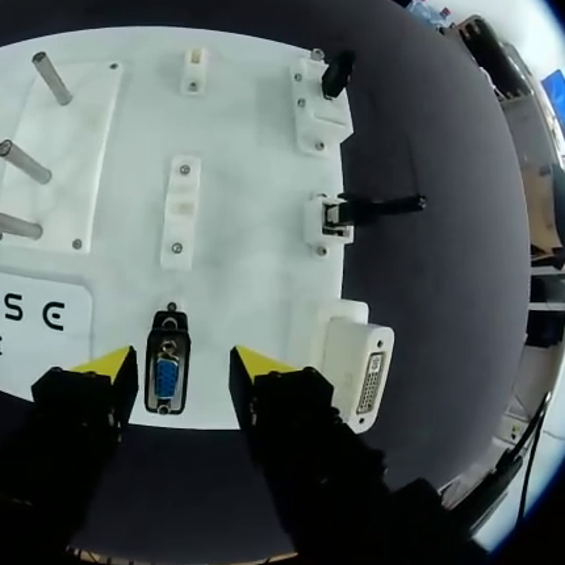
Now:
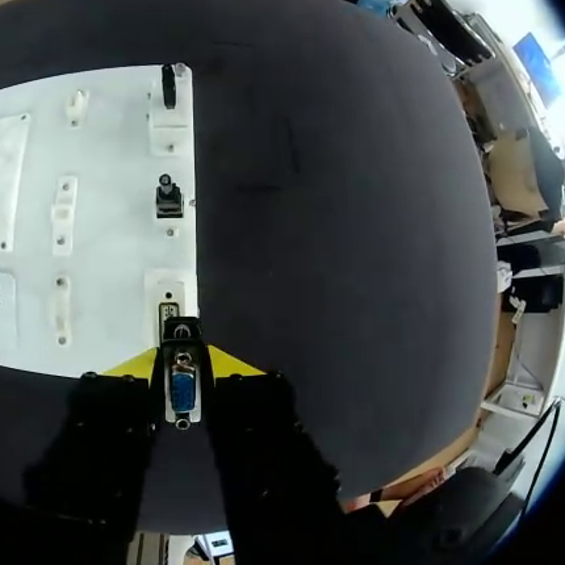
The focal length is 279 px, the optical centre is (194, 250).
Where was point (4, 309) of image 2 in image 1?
[70, 337]
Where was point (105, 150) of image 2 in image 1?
[239, 131]
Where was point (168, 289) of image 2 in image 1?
[380, 337]
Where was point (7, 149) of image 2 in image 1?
[86, 105]
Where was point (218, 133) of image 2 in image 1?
[355, 139]
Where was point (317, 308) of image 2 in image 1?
[422, 338]
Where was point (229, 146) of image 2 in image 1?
[366, 156]
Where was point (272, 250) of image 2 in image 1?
[399, 277]
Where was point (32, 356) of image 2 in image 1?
hidden
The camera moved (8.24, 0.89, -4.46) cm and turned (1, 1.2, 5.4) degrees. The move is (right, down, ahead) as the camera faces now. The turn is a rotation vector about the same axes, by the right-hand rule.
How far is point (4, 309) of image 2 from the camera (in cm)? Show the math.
Same point in image 1: (70, 337)
Lens distortion: too large to triangulate
Estimated depth ~ 17.3 cm
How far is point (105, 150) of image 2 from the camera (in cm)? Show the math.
Same point in image 1: (239, 131)
Lens distortion: too large to triangulate
Estimated depth ~ 19.2 cm
